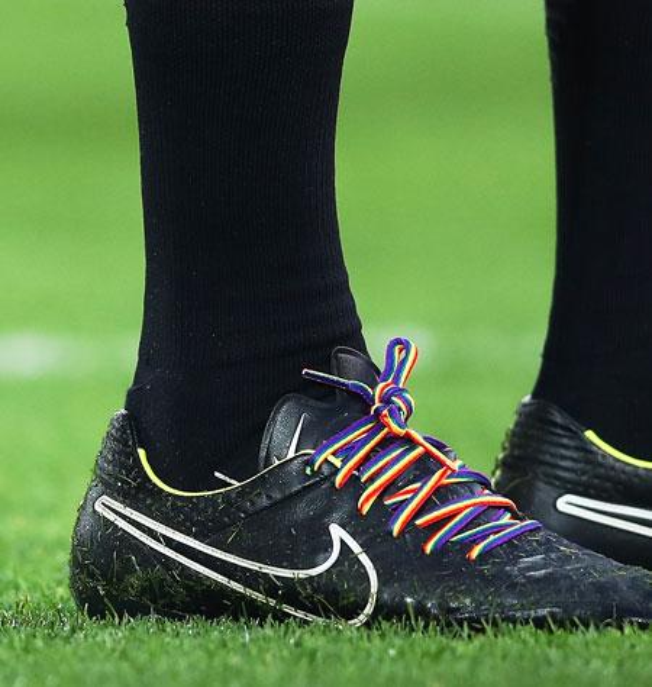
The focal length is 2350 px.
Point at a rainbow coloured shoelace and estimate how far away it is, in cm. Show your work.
Location: (399, 454)
Edge pixels: (312, 370), (491, 547)
Apparent span = sqrt((491 - 312)**2 + (547 - 370)**2) = 252 px
Actual span ~ 11.3 cm
Depth = focal length * actual span / apparent span = 2350 * 11.3 / 252 = 105.4 cm
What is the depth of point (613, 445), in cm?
122.9
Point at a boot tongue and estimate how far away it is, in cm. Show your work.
Location: (315, 413)
Edge pixels: (260, 463), (373, 363)
Apparent span = sqrt((373 - 260)**2 + (463 - 363)**2) = 151 px
Actual span ~ 6.8 cm
Depth = focal length * actual span / apparent span = 2350 * 6.8 / 151 = 105.8 cm
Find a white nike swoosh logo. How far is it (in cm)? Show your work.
Location: (242, 563)
Edge pixels: (94, 508), (375, 594)
Apparent span = sqrt((375 - 94)**2 + (594 - 508)**2) = 294 px
Actual span ~ 13.6 cm
Depth = focal length * actual span / apparent span = 2350 * 13.6 / 294 = 108.7 cm
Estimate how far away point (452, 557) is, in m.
1.040
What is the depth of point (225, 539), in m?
1.056
